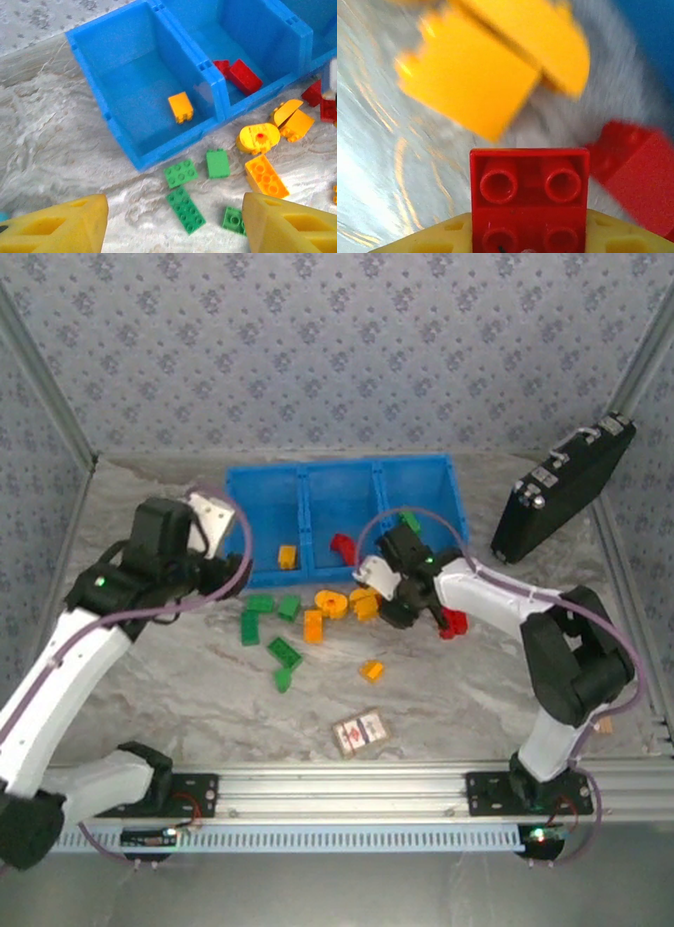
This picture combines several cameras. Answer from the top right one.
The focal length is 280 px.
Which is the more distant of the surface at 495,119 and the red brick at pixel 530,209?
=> It's the surface at 495,119.
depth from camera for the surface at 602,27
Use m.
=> Its depth is about 0.126 m.
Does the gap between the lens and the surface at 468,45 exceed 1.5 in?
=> yes
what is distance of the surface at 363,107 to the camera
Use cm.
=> That's 12.3 cm.
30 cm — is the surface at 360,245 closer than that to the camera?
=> yes
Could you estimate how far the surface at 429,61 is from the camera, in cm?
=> Its depth is about 9.2 cm.
